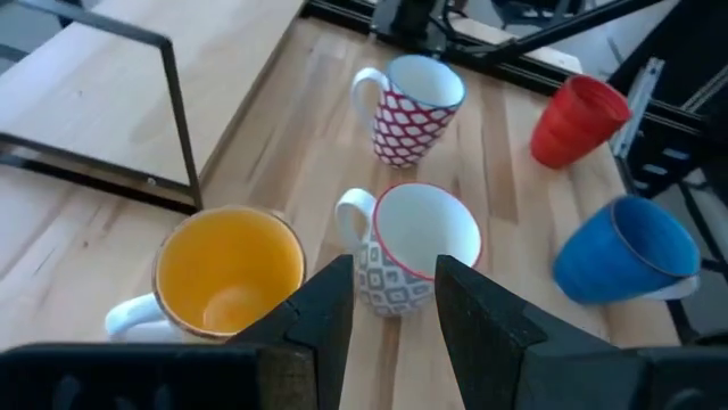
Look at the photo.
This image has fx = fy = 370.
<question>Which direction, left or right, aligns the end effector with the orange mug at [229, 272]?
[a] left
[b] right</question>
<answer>a</answer>
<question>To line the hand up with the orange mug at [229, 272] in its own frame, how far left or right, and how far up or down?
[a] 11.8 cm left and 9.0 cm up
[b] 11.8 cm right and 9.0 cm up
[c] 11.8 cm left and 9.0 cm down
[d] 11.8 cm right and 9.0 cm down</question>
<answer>c</answer>
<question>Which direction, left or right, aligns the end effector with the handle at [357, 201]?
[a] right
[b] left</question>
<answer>b</answer>
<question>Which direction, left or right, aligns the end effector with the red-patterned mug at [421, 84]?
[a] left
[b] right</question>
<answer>b</answer>
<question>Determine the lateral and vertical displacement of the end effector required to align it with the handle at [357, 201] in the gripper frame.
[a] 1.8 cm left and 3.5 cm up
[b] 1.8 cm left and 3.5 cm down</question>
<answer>b</answer>
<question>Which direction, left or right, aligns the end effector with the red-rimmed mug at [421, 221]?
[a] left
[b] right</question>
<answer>b</answer>
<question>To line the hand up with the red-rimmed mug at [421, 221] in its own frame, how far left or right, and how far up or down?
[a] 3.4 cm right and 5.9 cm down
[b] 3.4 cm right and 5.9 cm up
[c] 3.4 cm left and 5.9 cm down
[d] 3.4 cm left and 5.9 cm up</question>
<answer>a</answer>
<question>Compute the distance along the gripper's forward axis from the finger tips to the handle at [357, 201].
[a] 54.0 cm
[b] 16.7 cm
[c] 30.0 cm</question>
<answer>b</answer>
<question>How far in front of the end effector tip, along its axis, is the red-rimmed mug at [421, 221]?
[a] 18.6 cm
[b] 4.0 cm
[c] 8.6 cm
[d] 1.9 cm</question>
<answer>a</answer>
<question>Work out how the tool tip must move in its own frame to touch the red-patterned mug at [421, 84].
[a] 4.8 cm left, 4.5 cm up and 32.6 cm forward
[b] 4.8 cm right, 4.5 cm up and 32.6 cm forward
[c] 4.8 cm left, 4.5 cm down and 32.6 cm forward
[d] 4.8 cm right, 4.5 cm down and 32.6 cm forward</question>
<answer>b</answer>
